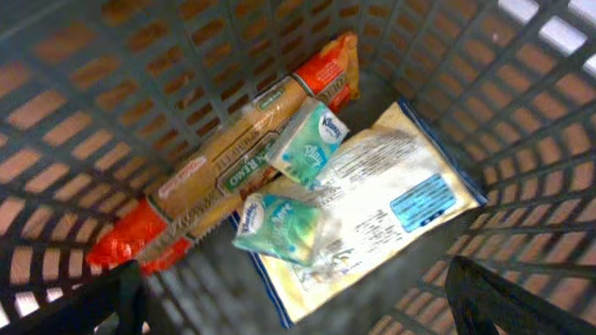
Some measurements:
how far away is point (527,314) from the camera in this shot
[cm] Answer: 6.5 cm
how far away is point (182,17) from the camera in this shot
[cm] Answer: 18.9 cm
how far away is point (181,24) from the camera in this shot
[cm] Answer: 19.2 cm
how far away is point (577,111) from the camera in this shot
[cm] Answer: 21.8 cm
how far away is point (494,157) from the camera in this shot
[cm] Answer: 30.3 cm
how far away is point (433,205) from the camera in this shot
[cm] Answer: 29.7 cm
